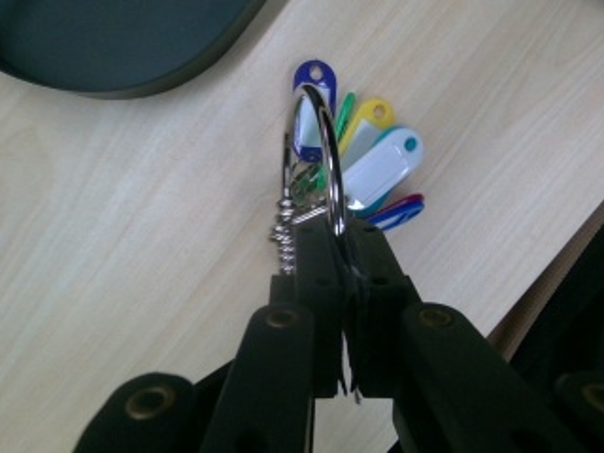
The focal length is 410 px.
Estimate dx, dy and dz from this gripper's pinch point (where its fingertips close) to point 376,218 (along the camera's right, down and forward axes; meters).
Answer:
(0.028, -0.011, 0.092)

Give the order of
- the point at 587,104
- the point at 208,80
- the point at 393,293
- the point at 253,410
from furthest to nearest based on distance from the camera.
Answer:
the point at 587,104, the point at 208,80, the point at 393,293, the point at 253,410

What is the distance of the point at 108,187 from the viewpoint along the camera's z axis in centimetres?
19.8

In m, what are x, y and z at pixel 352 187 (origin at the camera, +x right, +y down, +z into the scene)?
(0.024, -0.018, 0.195)

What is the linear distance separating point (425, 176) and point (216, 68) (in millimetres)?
117

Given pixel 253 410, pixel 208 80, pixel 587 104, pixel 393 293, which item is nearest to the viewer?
pixel 253 410

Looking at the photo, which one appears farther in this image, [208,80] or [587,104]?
[587,104]

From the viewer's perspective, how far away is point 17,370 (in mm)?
210

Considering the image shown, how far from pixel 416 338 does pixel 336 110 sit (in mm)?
156

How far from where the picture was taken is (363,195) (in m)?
0.196

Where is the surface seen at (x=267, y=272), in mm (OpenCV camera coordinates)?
(-18, 24, 213)

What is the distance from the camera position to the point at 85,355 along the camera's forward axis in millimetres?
212

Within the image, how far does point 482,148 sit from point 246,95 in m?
0.123

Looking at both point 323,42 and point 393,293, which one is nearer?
point 393,293

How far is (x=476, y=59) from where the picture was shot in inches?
8.05

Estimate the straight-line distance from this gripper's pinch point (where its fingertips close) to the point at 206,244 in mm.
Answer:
111

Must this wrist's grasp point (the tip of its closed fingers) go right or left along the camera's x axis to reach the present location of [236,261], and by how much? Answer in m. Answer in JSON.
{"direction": "left", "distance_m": 0.042}

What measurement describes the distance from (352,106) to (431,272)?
0.320 feet

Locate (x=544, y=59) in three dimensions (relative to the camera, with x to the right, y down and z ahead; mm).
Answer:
(123, -85, 208)

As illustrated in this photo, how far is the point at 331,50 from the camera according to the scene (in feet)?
0.645

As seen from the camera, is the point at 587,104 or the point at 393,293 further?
the point at 587,104

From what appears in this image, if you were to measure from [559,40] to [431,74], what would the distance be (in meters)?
0.069

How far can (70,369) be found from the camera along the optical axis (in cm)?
21.2

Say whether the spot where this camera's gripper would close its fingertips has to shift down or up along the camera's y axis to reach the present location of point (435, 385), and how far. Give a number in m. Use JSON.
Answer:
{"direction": "down", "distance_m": 0.016}

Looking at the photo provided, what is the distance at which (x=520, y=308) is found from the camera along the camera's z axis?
0.969 ft

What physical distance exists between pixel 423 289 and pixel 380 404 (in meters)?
0.071

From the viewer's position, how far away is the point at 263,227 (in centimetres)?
20.9
